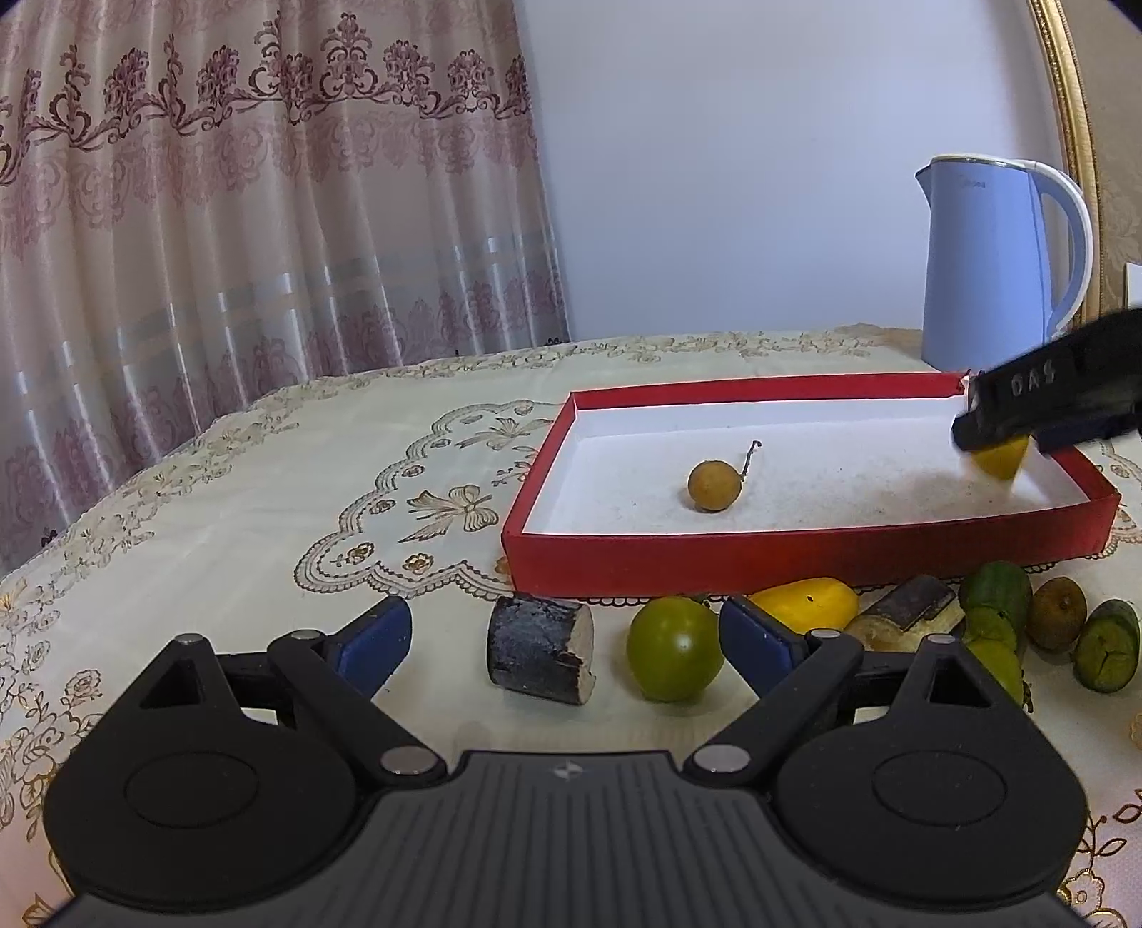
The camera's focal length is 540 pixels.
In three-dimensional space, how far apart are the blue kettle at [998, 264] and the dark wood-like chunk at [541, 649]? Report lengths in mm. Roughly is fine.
532 millimetres

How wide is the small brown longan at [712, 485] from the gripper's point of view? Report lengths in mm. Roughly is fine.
29 millimetres

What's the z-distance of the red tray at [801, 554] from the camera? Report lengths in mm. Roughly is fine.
195 millimetres

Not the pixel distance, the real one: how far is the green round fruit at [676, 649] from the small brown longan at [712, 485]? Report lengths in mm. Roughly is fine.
119 millimetres

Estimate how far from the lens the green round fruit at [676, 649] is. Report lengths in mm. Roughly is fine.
163 millimetres

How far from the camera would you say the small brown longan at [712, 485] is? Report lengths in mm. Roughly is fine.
264 millimetres

